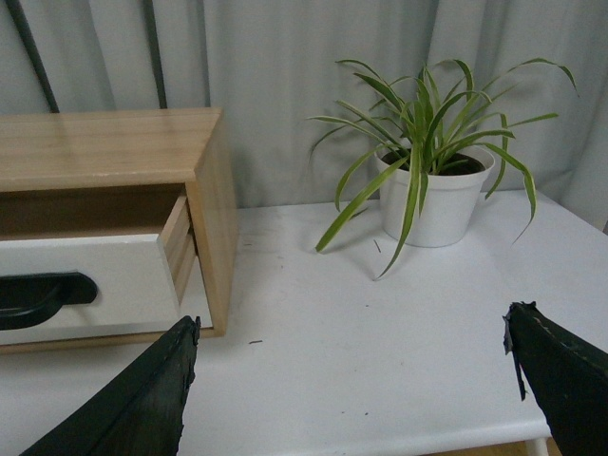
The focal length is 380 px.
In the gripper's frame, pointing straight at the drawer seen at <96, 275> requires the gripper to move down.
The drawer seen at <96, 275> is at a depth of 26.2 centimeters.
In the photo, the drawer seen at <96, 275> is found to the left of the gripper.
